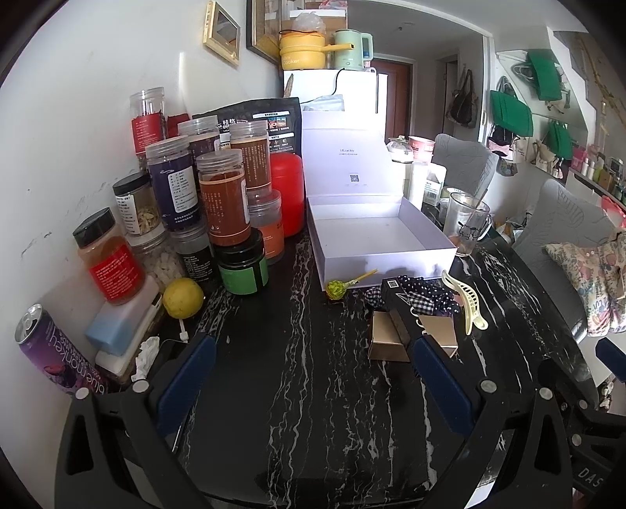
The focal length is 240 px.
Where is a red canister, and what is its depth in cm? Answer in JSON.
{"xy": [288, 174], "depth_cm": 39.7}
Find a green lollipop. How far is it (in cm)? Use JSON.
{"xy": [335, 289], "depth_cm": 32.0}
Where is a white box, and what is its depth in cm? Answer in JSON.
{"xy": [364, 227], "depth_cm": 49.6}
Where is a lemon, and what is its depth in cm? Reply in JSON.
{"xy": [183, 297], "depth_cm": 27.6}
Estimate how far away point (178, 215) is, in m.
0.265
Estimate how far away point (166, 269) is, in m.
0.311
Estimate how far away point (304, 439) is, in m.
0.184
